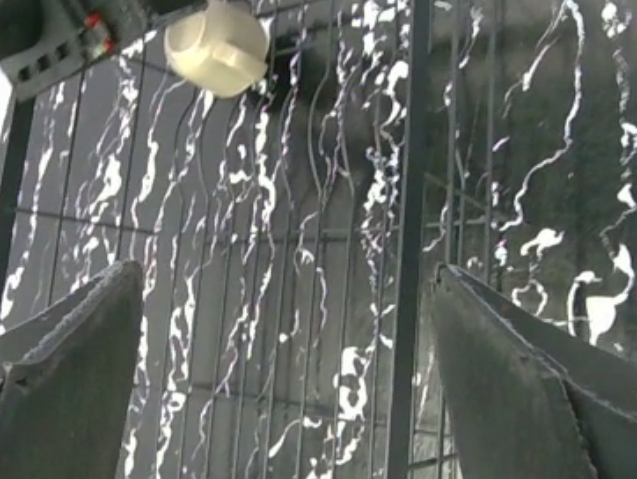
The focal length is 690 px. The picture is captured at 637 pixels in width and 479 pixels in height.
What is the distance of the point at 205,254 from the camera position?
54.2 centimetres

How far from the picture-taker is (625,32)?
14.63 inches

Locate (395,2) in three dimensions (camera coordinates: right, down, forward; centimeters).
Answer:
(5.3, -16.3, 46.8)

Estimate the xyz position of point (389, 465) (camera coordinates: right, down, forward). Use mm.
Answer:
(24, 78, 245)

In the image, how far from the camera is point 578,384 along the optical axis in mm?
84

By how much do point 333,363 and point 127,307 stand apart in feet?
1.09

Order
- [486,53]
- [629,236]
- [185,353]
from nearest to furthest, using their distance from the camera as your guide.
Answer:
[629,236] < [486,53] < [185,353]

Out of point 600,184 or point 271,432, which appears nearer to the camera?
point 600,184

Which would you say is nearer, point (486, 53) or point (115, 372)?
point (115, 372)

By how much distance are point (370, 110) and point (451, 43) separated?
0.227 feet

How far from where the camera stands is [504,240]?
397 mm

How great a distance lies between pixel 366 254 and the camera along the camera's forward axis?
451 millimetres

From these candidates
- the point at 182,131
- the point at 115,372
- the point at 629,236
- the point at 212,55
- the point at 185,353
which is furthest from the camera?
the point at 182,131

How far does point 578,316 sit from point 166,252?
332 mm

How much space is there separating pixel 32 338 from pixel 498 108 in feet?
1.18

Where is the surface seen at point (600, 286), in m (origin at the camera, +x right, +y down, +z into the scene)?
(0.145, 0.024, 0.363)

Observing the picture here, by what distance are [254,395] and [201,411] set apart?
5.4 cm

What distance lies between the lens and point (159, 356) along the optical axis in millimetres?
555

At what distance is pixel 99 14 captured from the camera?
35.6 cm

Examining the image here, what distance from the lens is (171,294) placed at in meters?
0.56

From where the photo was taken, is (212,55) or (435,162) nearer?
(435,162)

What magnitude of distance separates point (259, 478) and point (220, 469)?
3.7 centimetres

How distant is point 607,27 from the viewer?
0.38 m
